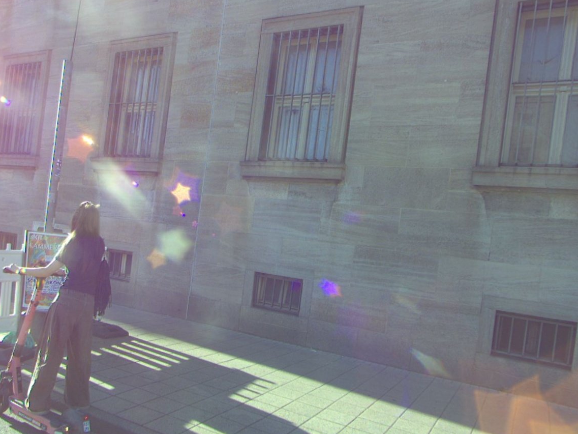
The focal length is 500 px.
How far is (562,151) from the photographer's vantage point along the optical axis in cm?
649

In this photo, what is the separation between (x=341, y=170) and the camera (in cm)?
725

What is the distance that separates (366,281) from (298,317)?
115 cm

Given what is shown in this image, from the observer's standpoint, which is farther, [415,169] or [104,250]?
[415,169]

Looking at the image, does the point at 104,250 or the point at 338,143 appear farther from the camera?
the point at 338,143

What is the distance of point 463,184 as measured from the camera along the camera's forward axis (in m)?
6.64

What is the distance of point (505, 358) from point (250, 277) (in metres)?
3.59

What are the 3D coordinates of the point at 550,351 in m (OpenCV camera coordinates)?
(3.03, 1.53, 6.18)

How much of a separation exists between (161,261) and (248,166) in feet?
7.40

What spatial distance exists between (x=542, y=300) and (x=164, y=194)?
584cm

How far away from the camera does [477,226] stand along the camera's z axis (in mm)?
6508

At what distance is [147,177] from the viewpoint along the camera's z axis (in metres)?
8.82

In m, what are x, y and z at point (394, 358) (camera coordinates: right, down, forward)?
(1.37, 1.80, 6.70)

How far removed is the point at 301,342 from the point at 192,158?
11.3 feet

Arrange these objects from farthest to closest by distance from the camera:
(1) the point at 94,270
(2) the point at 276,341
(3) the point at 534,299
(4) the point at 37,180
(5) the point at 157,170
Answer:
(4) the point at 37,180
(5) the point at 157,170
(2) the point at 276,341
(3) the point at 534,299
(1) the point at 94,270

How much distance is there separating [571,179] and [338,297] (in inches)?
120

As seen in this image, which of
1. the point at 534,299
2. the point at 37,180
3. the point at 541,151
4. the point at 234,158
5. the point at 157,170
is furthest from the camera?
the point at 37,180

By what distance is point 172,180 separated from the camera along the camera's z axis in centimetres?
862

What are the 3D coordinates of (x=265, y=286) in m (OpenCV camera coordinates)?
(-0.38, 1.07, 7.94)

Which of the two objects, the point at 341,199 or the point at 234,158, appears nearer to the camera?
the point at 341,199

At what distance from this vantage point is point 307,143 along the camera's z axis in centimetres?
760

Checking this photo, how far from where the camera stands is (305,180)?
7488mm

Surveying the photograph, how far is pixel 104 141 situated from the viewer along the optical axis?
30.6 ft
